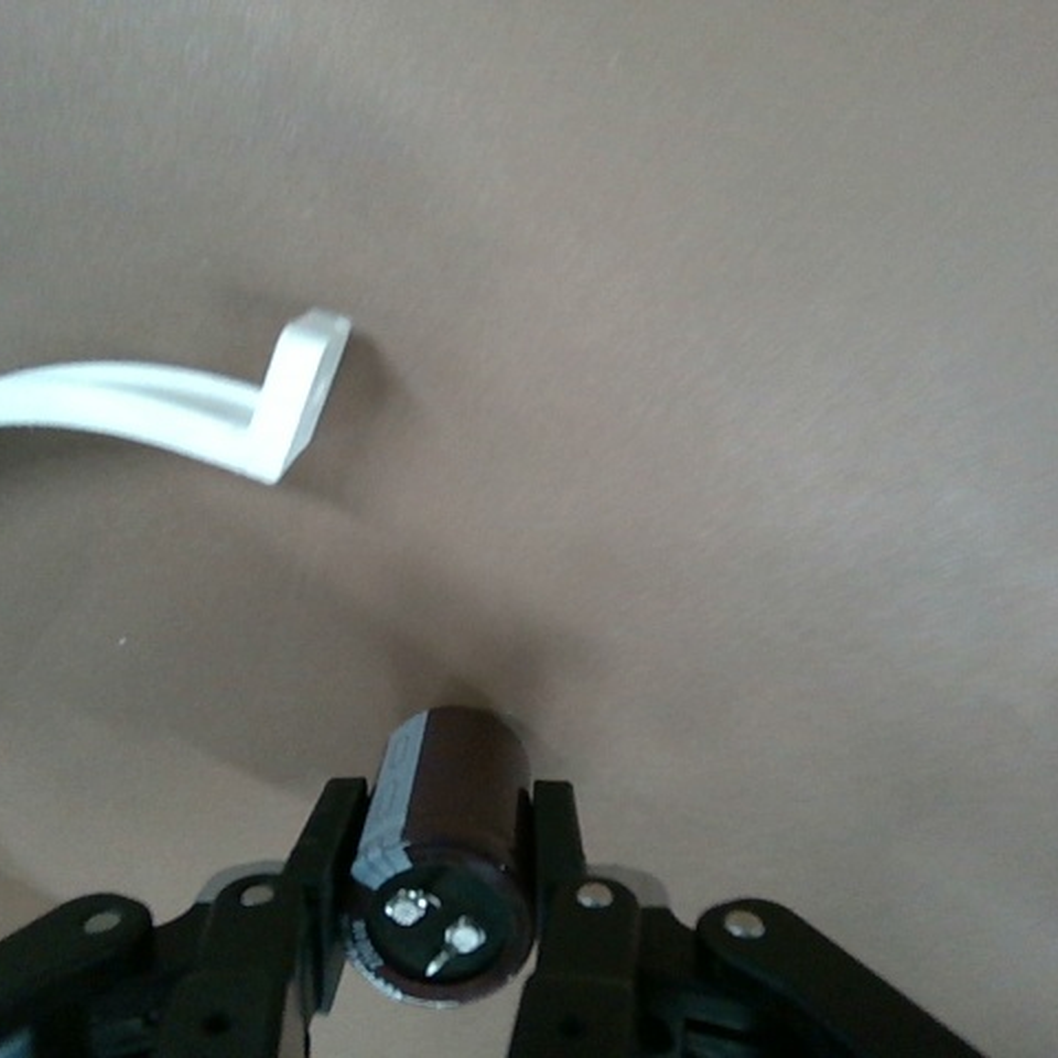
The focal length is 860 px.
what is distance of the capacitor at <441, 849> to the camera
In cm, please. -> In this image, the depth of the capacitor at <441, 849> is roughly 12.2cm.
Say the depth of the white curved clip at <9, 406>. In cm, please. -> Seen from the camera, the white curved clip at <9, 406> lies at a depth of 13.5cm.
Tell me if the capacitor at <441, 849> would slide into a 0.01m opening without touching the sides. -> nope
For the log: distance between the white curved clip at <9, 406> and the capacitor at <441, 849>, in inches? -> The white curved clip at <9, 406> and the capacitor at <441, 849> are 3.8in apart.
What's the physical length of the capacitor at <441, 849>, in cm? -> The object referred to as the capacitor at <441, 849> is roughly 5.1cm long.
